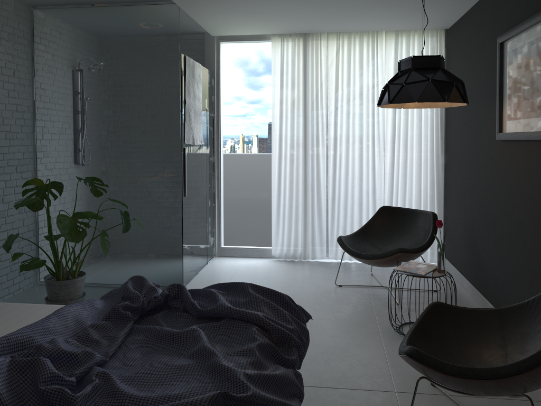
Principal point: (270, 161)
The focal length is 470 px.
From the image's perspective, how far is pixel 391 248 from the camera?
4.33 metres

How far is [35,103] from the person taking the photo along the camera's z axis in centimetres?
429

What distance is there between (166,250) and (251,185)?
1451mm

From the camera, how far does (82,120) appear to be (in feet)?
13.9

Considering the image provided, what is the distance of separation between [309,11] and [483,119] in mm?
1737

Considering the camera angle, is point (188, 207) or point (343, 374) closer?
point (343, 374)

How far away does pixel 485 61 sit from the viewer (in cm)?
366

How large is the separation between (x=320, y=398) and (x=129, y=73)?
307 cm

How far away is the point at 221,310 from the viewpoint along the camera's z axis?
77.1 inches

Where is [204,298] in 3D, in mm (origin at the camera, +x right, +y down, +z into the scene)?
(-314, 650, 2213)

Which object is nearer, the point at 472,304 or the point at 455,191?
the point at 472,304

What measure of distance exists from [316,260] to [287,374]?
3.52 m

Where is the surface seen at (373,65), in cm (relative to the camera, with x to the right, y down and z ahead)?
(109, -101, 496)

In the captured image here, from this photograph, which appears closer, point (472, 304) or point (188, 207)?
point (472, 304)

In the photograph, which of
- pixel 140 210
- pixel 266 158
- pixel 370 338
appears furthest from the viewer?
pixel 266 158

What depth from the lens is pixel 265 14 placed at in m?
4.25

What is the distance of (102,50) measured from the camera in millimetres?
4186

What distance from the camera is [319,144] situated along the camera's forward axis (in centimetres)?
513

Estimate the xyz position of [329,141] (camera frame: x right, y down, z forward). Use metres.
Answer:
(0.65, -0.22, 5.10)

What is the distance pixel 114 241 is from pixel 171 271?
1.95 feet

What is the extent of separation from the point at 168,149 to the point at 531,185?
2.83 metres

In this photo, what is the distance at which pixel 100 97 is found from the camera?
4209mm

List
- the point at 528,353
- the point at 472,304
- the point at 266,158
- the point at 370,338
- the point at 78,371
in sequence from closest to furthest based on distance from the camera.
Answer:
the point at 78,371 < the point at 528,353 < the point at 370,338 < the point at 472,304 < the point at 266,158
